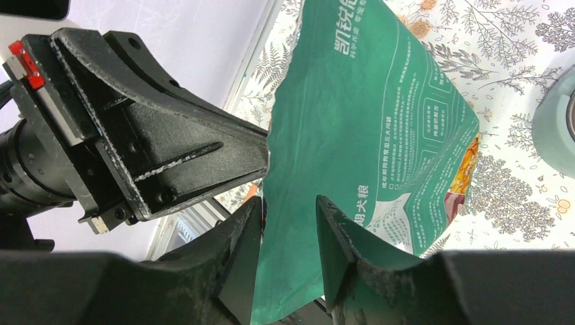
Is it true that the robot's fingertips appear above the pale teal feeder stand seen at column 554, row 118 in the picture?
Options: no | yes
no
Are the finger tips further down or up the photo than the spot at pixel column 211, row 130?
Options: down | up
down
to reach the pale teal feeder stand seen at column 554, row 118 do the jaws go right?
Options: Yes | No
Yes
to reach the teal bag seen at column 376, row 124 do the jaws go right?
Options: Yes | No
Yes
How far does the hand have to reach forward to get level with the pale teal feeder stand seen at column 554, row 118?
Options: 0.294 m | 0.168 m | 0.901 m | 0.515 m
0.168 m
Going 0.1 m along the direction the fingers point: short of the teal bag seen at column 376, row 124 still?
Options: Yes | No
No
